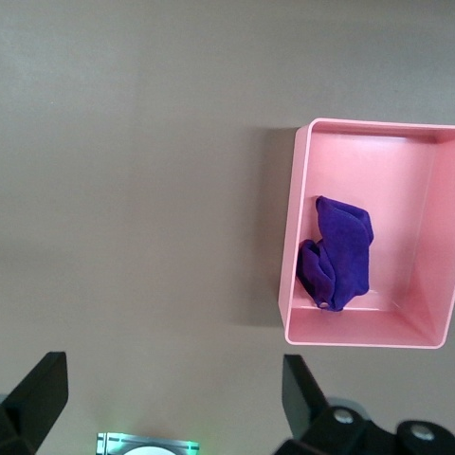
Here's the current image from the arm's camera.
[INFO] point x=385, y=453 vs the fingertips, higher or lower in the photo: lower
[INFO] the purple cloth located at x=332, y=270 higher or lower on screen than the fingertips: higher
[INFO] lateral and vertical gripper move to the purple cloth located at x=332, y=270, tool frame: 21.0 centimetres right and 4.9 centimetres down
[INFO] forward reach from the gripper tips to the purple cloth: 38.6 centimetres
